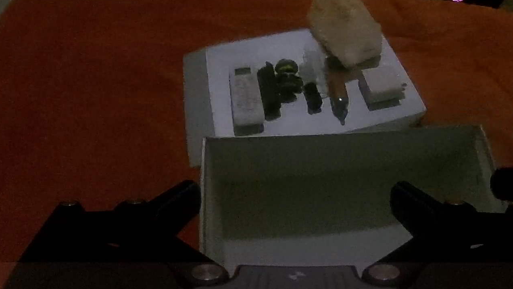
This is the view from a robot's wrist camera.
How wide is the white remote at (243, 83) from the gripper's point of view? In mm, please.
47
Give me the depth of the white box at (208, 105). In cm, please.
49.1
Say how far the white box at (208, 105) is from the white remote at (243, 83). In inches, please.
2.8
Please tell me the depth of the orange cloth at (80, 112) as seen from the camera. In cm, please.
45.6
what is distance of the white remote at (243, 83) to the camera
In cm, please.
48.5
